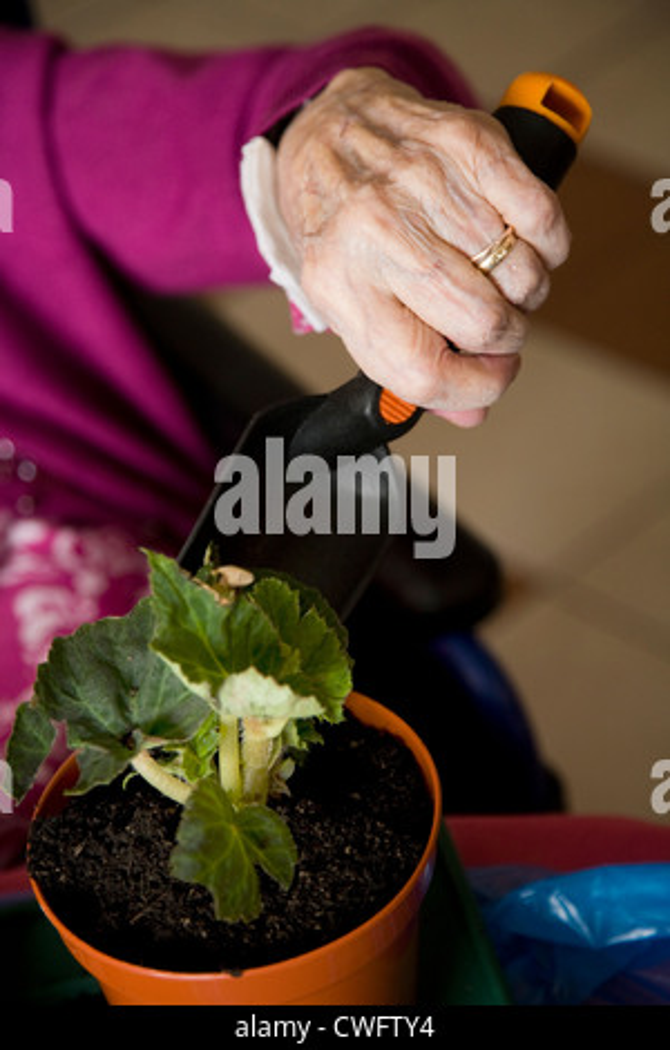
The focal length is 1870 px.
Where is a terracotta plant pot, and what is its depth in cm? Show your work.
Location: (298, 977)
Edge pixels: (92, 972), (423, 896)
Size in pixels = √((423 − 92)² + (972 − 896)²) = 340 px
Actual size ≈ 12.0 cm
Depth = focal length × actual size / size in pixels = 1870 × 12.0 / 340 = 66.0 cm
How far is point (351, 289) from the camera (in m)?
0.87
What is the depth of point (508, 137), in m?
0.83
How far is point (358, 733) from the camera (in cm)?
74.2
